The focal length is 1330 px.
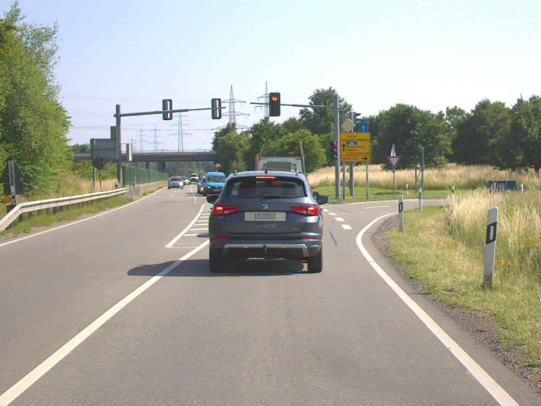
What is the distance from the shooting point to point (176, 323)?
44.6ft

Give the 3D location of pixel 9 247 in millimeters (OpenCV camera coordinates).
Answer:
(-5366, 909, 27394)

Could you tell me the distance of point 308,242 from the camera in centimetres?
1996

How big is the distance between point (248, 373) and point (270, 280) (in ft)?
29.2

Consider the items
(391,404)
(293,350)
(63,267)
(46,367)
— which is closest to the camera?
(391,404)

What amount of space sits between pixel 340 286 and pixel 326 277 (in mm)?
1258

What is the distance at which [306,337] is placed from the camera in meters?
12.5

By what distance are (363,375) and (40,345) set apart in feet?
10.7

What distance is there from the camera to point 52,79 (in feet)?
187

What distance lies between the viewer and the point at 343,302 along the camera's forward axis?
51.6ft

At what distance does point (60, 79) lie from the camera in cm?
5735

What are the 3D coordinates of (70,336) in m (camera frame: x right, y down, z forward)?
(-1.87, 1.24, 12.45)

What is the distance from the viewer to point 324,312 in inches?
576

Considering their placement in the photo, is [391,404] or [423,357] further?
[423,357]

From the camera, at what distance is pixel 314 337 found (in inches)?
485

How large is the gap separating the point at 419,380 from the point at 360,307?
5.43 metres

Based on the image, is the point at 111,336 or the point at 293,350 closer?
the point at 293,350

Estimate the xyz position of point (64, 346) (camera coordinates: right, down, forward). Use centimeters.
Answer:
(-183, 126, 1181)

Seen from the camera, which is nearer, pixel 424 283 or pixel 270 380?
pixel 270 380

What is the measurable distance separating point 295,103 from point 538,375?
225ft

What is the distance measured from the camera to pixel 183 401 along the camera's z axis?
29.2 feet

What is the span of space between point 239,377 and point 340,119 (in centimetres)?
6650

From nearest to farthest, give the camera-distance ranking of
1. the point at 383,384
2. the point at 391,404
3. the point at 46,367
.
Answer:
the point at 391,404, the point at 383,384, the point at 46,367
